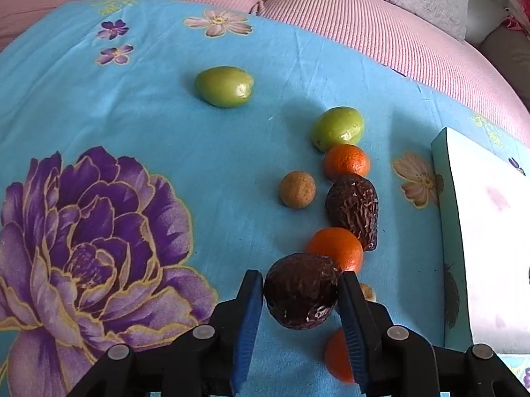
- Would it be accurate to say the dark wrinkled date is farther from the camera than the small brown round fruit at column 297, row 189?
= no
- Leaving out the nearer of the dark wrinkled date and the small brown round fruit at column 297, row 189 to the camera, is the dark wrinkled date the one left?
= no
